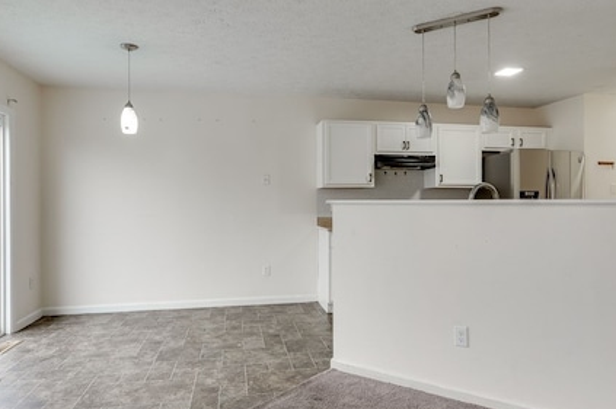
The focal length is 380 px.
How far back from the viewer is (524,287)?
2243mm

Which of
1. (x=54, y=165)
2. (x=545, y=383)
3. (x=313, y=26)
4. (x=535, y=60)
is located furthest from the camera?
(x=54, y=165)

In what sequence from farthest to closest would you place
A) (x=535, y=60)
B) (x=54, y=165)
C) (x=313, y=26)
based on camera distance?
(x=54, y=165) → (x=535, y=60) → (x=313, y=26)

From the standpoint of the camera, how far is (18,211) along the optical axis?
12.6ft

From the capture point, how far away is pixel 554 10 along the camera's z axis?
2593mm

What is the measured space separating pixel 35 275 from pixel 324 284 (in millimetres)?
3203

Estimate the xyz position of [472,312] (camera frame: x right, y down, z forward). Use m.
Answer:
(1.03, 0.67, 2.38)

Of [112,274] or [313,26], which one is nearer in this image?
[313,26]

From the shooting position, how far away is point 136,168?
14.8ft

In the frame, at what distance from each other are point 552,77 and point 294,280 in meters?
3.66

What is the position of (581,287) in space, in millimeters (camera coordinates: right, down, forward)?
(1514, 458, 2108)

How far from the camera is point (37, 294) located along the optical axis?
4227 mm

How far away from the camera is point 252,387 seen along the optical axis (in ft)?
8.55

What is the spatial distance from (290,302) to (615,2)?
13.4 feet

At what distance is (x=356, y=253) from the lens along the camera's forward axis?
2800 millimetres

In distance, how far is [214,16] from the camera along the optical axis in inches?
105

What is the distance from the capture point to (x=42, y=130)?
4.33 metres

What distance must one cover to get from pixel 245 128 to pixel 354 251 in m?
2.57

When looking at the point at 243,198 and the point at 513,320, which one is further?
the point at 243,198

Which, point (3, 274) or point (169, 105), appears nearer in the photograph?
point (3, 274)

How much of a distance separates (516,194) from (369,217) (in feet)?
8.91

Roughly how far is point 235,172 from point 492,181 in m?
3.25

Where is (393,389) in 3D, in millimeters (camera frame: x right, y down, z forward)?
(573, 1232, 2542)
